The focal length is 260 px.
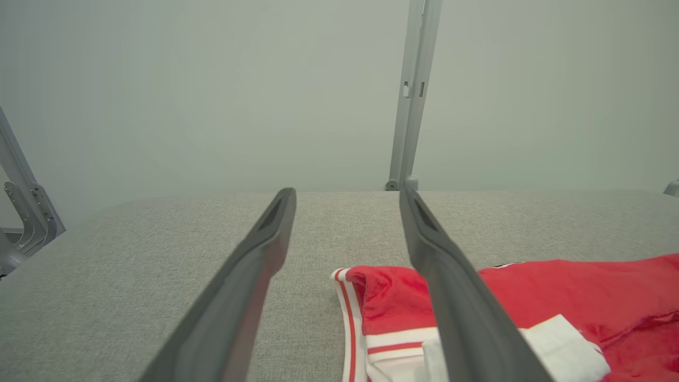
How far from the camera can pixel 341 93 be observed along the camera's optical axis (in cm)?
61.3

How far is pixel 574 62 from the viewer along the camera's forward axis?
62.0 centimetres

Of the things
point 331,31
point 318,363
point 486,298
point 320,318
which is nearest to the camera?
point 486,298

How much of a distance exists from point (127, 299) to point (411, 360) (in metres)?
0.244

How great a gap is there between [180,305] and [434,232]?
0.234 meters

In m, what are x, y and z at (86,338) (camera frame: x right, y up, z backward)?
(-0.198, -0.123, -0.190)

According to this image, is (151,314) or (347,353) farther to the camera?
(151,314)

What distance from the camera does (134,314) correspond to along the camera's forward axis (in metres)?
0.209

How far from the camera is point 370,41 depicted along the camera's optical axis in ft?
1.856

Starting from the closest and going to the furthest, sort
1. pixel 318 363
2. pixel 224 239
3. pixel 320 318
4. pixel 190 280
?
1. pixel 318 363
2. pixel 320 318
3. pixel 190 280
4. pixel 224 239

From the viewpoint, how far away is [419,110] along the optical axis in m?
0.656

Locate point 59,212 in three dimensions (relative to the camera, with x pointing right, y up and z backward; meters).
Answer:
(-0.814, -0.089, -0.712)

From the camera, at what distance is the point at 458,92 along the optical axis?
64.1cm

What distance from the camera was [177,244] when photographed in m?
0.288

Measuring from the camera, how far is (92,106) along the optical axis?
0.588 metres

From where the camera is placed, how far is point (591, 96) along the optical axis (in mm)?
661

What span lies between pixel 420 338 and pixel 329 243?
136mm

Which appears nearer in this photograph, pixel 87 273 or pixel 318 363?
pixel 318 363

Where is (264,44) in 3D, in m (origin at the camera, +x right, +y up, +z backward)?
(-0.162, 0.299, -0.556)

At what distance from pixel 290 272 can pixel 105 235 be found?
24.9 cm

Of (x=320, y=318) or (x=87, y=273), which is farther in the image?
(x=87, y=273)

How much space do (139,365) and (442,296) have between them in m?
0.224

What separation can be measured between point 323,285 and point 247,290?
0.605ft
